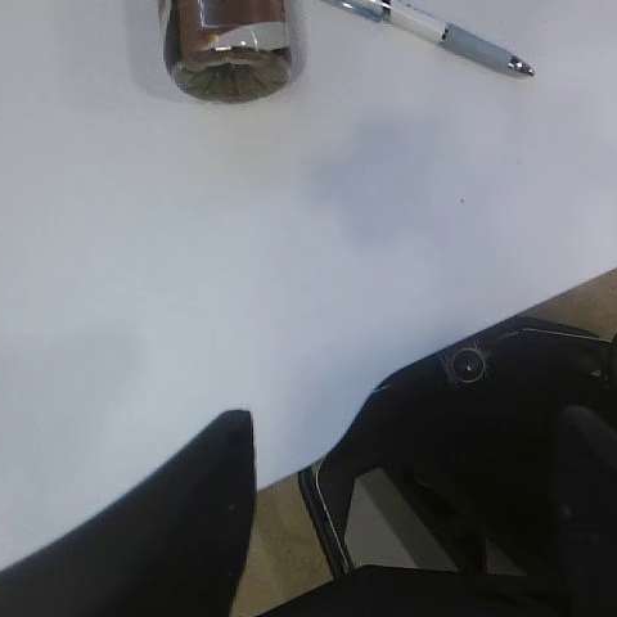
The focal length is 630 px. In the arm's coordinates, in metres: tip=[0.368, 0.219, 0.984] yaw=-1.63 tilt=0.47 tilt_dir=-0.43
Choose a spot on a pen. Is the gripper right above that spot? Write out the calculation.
Pen: at (451, 37)
Spot straight below the gripper: (323, 374)
Gap right in the image ≈ 0.065 m
Gap up in the image ≈ 0.183 m
Image right, in the arm's axes = (cos(yaw), sin(yaw)) = (cos(-1.63), sin(-1.63)) = (-0.059, -0.998)
Image up, in the arm's axes = (-sin(yaw), cos(yaw)) = (0.998, -0.059)
Move = gap right × image right + gap up × image up = 0.065 × (-0.059, -0.998) + 0.183 × (0.998, -0.059) = (0.179, -0.076) m
New position = tip + move = (0.368, 0.219) + (0.179, -0.076) = (0.547, 0.143) m
Distance to move = √(0.179² + (-0.076)²) = 0.194 m
Lined up (within 0.02 m)? 0.194 ≥ 0.02, so no
